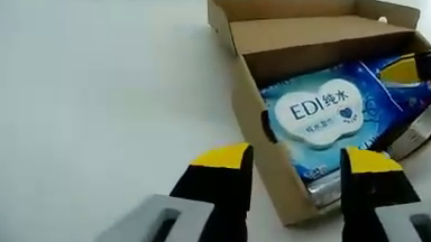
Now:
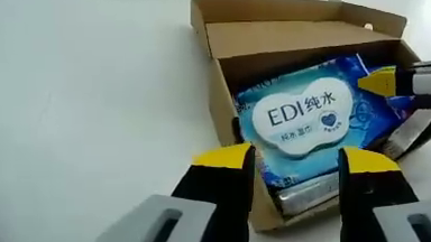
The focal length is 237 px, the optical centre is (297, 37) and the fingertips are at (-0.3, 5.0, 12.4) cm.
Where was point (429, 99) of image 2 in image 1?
out of view
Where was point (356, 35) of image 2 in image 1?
[372, 28]
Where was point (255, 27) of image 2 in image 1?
[276, 24]
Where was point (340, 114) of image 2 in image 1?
[355, 107]
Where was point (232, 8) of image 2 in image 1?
[251, 6]
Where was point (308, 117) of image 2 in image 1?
[328, 110]
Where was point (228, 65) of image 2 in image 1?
[254, 61]
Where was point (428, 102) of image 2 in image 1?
out of view
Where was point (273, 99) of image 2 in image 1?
[293, 96]
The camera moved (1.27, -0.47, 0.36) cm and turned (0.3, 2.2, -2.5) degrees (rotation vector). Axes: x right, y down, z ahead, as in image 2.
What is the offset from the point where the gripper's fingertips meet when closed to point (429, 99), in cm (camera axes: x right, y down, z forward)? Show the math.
Same point in image 1: out of view, so can't triangulate
Depth ≈ 20.8 cm
Right of the camera ≈ 13.4 cm
Down from the camera ≈ 6.2 cm
Offset = (right, down, depth) - fingertips = (13.4, 6.2, 20.8) - (-0.3, 5.0, 12.4) = (13.7, 1.2, 8.4) cm
Would closing now pinch that exact spot? no
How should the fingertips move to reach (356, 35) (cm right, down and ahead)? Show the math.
Same point in image 1: (372, 28)
Lens distortion: small
Corrected for the turn = (372, 28) rotated by (-0.3, -2.2, 2.5) degrees = (362, 32)
Disparity in x = 362 - 356 = 6 px, too small to triangulate
Depth ≈ 35.1 cm
Right of the camera ≈ 8.9 cm
Down from the camera ≈ -0.4 cm
Offset = (right, down, depth) - fingertips = (8.9, -0.4, 35.1) - (-0.3, 5.0, 12.4) = (9.2, -5.4, 22.7) cm
Would closing now pinch that exact spot? no
